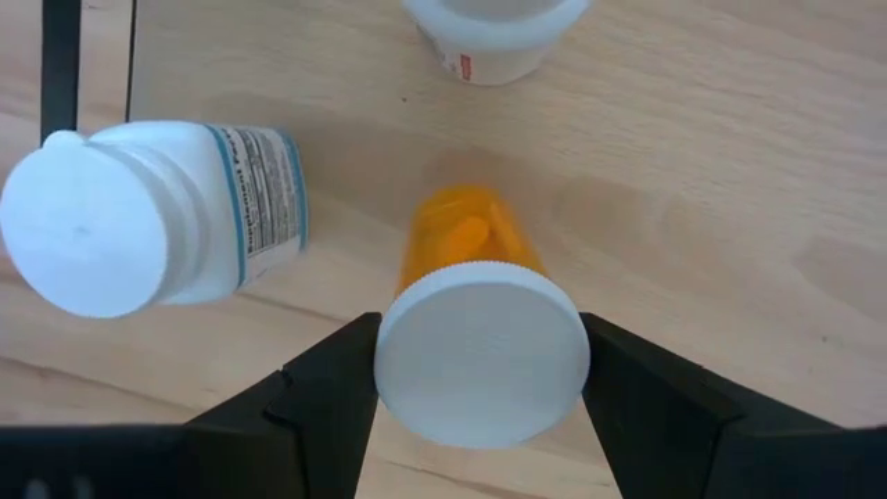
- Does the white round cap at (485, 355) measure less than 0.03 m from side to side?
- no
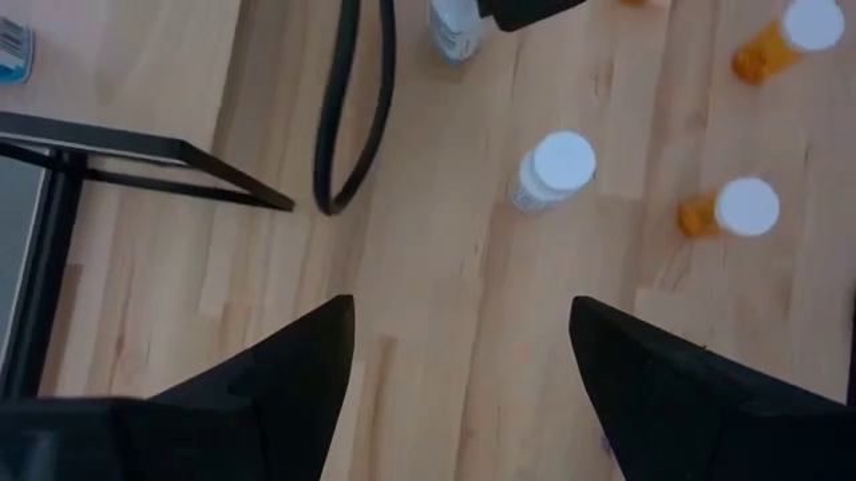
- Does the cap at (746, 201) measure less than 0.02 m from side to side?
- no
